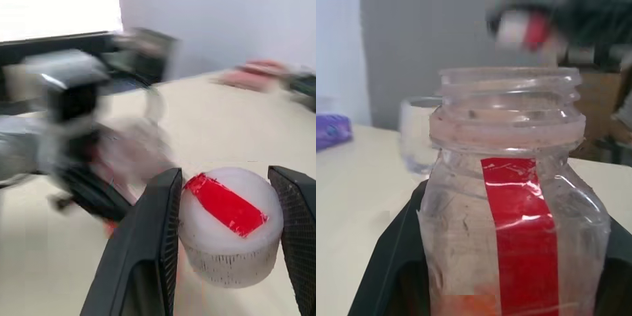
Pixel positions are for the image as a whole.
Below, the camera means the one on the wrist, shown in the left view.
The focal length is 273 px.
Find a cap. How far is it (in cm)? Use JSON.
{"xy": [229, 226], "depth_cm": 7.9}
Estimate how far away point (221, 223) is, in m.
0.080
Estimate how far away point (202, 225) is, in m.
0.082
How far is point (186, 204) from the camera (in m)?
0.088
